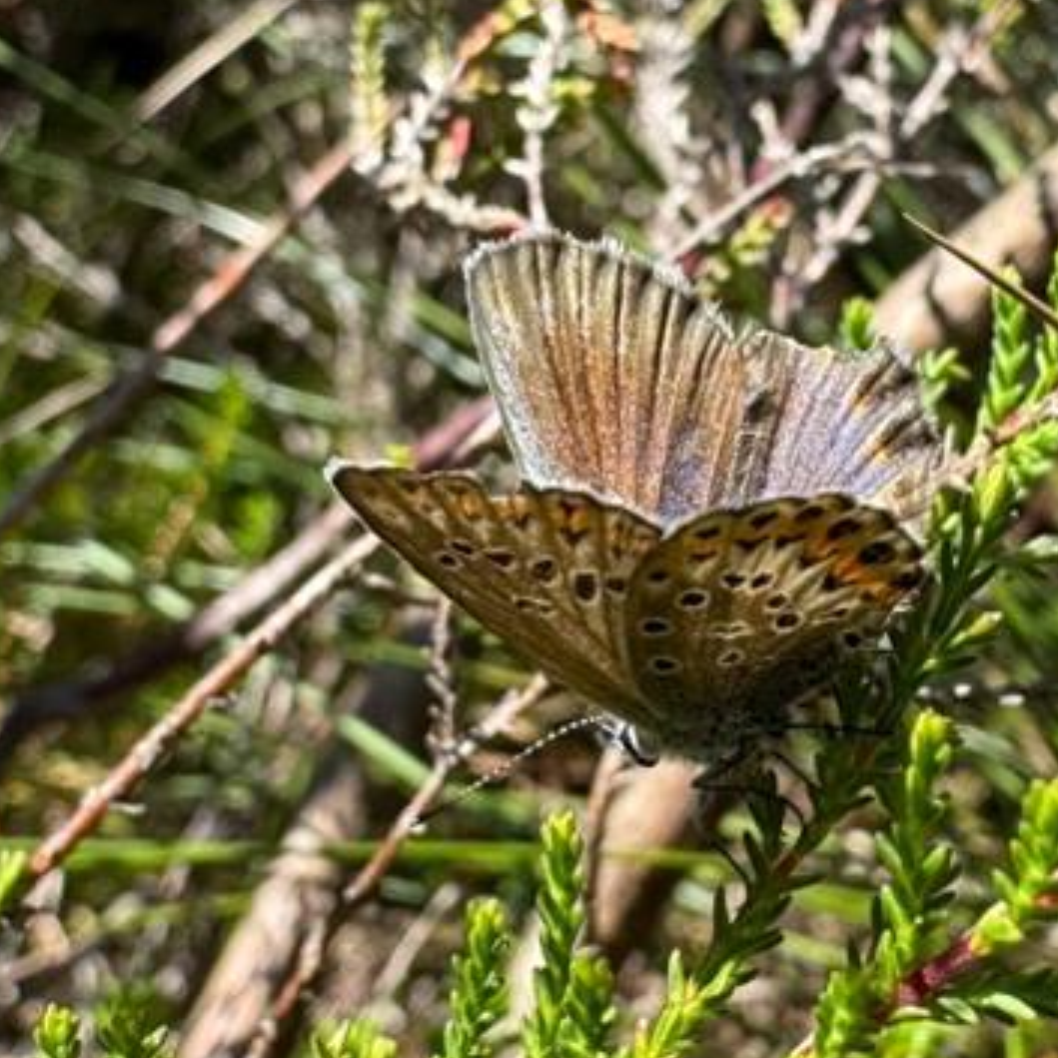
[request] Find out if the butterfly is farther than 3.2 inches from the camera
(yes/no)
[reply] Yes.
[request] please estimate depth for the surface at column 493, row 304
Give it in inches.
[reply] 4.7 inches.
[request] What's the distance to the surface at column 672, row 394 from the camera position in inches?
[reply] 4.9 inches.
